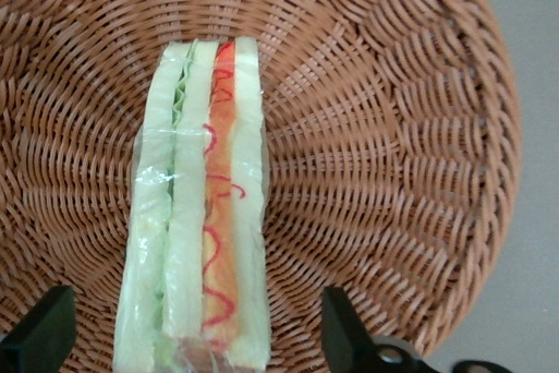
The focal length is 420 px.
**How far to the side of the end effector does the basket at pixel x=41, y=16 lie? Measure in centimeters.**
Left 8.4 centimeters

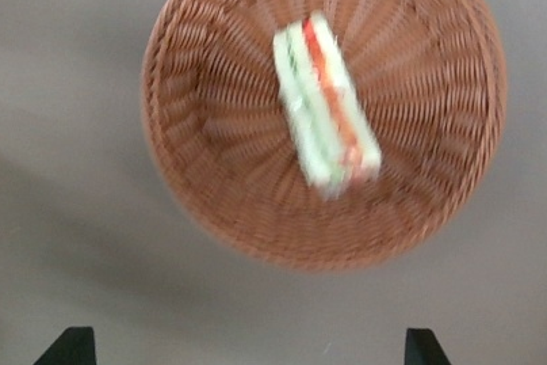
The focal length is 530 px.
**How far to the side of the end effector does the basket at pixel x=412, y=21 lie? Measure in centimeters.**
Right 11.3 centimeters

